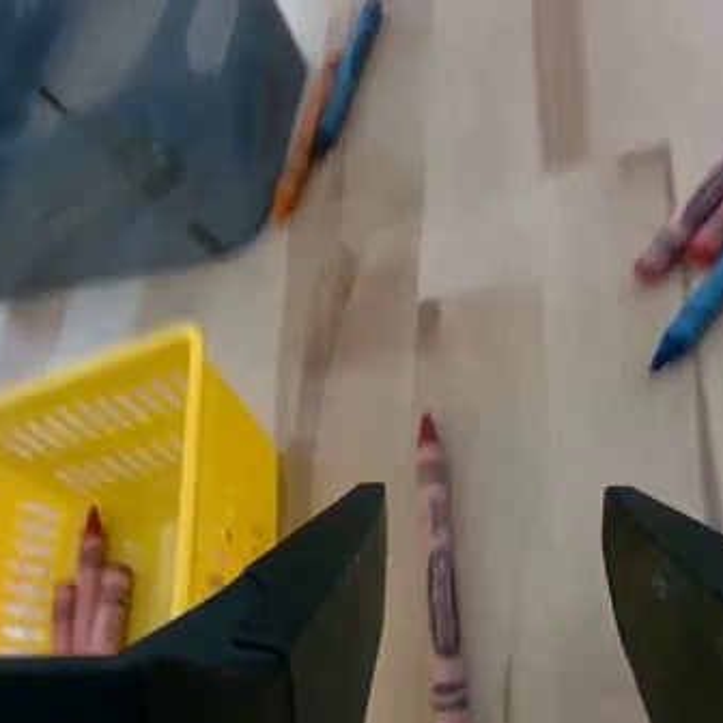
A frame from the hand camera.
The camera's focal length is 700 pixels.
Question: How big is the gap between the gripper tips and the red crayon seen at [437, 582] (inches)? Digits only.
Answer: 3.4

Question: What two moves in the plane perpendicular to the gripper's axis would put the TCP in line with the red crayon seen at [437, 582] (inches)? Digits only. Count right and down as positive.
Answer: (-0.4, 2.3)

